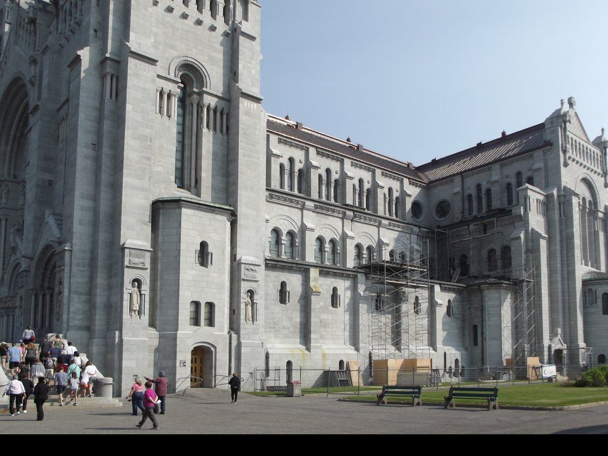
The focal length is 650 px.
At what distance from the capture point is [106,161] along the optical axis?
4201 centimetres

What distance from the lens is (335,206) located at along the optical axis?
61.6m

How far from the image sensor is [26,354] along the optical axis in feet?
113

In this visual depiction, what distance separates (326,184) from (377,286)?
13.0 metres

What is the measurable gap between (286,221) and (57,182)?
19.3 meters

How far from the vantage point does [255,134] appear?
48611 mm

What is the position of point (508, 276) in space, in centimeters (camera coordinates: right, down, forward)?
(2017, 478, 6382)

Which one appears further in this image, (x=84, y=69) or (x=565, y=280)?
(x=565, y=280)

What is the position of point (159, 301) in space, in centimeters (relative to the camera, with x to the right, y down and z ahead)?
(-903, 461, 4090)

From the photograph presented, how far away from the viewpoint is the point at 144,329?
130 feet

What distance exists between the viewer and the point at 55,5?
50714 mm

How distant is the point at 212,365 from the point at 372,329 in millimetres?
16995

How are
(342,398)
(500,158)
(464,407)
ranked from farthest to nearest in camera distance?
1. (500,158)
2. (342,398)
3. (464,407)

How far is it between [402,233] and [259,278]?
87.0 feet

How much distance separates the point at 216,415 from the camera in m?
27.3

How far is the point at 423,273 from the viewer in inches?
2477

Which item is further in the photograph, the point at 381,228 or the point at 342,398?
the point at 381,228

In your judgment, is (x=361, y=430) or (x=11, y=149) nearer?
(x=361, y=430)

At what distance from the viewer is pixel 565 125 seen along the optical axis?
2608 inches

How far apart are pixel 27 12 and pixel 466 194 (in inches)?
1861

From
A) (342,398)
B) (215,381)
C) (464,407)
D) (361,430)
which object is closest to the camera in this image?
(361,430)

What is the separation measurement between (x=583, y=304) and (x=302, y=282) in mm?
30644

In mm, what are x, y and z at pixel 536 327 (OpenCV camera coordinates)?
(21865, 9334, 61044)
